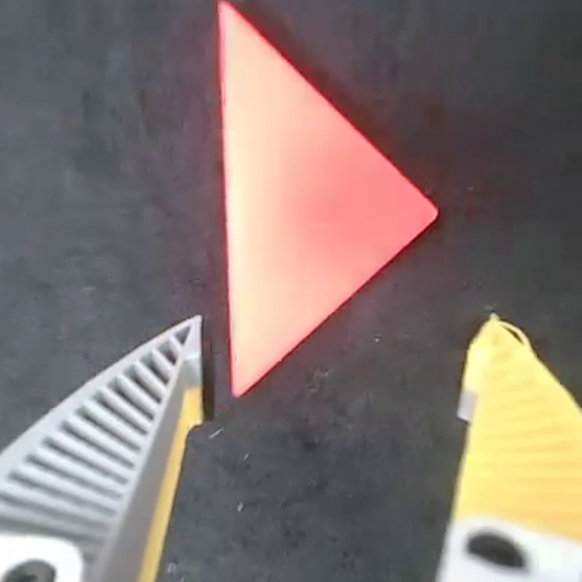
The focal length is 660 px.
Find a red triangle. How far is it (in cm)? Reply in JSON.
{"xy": [302, 202], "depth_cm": 15.8}
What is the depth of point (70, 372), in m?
0.176
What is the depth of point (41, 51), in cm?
15.7
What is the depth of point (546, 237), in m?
0.158
